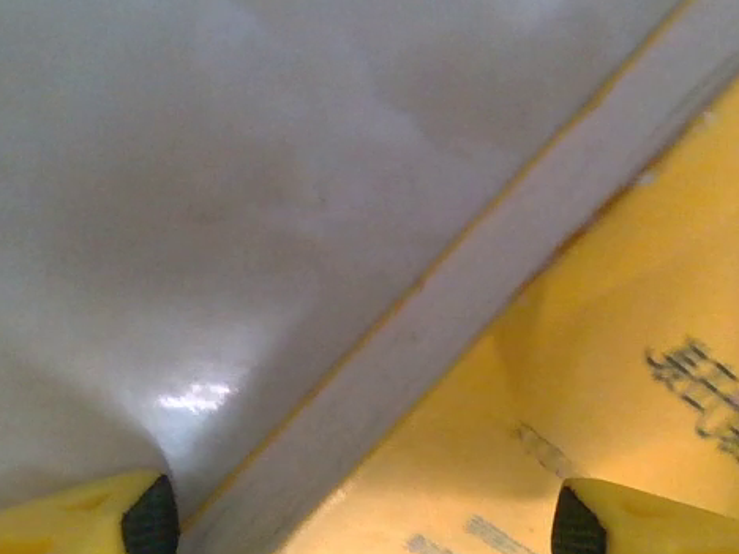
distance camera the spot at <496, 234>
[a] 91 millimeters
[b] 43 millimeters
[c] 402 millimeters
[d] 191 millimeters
[a] 91 millimeters
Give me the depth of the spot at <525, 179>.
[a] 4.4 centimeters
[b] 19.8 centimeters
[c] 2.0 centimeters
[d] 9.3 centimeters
[d] 9.3 centimeters
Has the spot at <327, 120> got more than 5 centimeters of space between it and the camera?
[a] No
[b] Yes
[b] Yes
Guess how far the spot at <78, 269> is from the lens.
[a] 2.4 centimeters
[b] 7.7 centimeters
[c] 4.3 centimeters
[b] 7.7 centimeters
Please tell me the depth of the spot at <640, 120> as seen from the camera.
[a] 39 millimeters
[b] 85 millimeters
[b] 85 millimeters
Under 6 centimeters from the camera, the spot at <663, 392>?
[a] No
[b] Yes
[a] No
